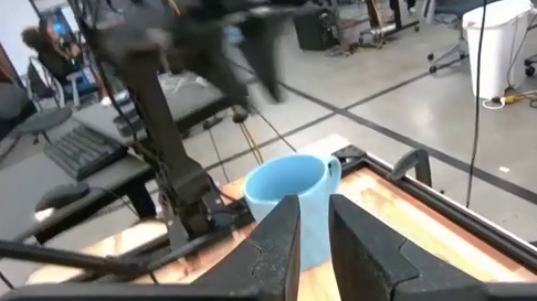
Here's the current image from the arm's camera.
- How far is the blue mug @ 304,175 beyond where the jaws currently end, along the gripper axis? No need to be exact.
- The blue mug @ 304,175: 25 cm.
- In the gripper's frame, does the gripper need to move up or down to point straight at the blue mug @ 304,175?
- Shift down.
